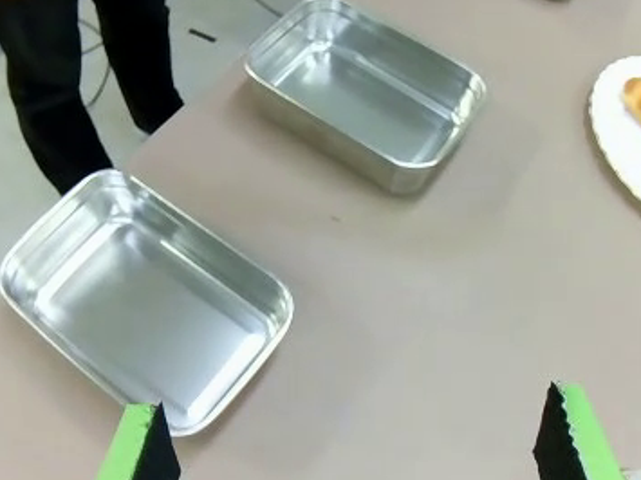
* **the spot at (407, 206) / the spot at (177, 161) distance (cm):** 19
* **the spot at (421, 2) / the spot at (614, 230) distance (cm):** 31
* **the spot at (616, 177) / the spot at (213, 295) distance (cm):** 38
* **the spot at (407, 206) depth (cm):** 53
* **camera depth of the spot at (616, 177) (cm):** 56
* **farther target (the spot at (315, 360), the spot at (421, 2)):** spot at (421, 2)
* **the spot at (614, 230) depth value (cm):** 54
